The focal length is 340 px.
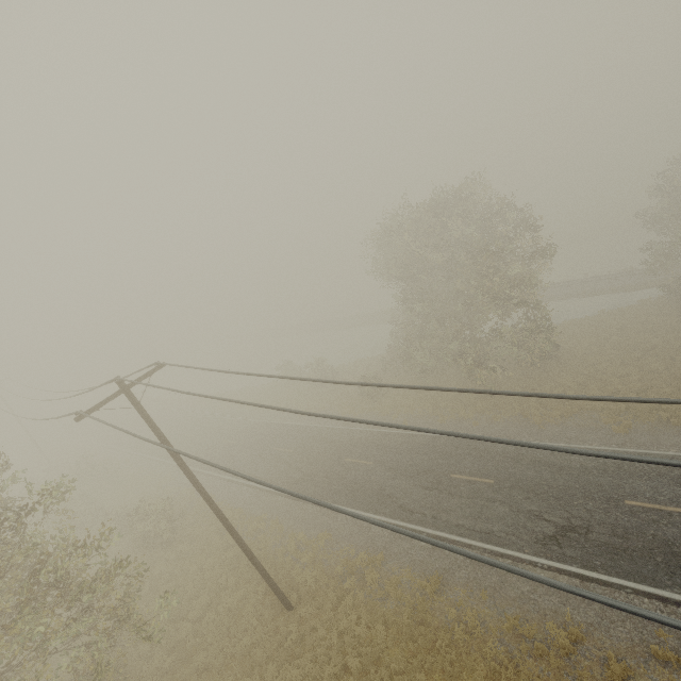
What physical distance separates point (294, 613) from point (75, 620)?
875cm

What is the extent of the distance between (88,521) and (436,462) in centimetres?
2555

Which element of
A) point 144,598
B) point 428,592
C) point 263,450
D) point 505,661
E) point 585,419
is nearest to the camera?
point 505,661

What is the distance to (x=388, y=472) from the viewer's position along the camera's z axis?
20.6 meters

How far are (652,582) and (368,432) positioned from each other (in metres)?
16.6

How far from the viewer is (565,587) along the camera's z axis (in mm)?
2900

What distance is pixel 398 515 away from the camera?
17500 millimetres

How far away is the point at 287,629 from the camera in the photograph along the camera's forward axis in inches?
549

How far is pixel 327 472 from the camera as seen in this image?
22.6 metres

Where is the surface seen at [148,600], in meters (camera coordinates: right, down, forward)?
(-10.11, 13.69, 17.92)

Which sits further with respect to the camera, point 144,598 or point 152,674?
point 144,598

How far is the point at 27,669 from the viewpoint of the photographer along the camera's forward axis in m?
9.02

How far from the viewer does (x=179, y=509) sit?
79.8ft

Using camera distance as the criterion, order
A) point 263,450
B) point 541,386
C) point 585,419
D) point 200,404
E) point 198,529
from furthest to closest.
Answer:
point 200,404, point 263,450, point 541,386, point 198,529, point 585,419

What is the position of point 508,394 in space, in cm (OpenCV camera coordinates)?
(256, 82, 520)

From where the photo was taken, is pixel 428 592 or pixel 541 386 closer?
pixel 428 592

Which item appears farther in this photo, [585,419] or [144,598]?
[585,419]

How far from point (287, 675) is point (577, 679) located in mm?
9348
